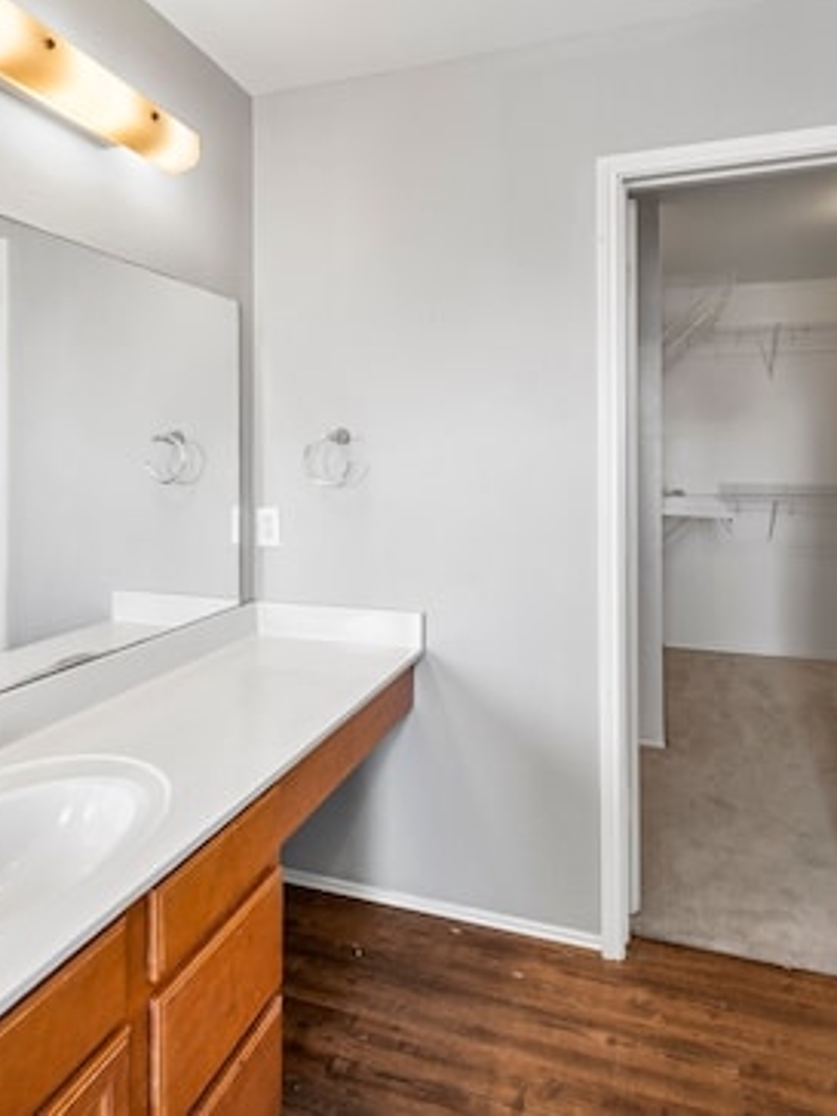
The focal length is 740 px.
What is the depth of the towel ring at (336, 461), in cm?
215.4
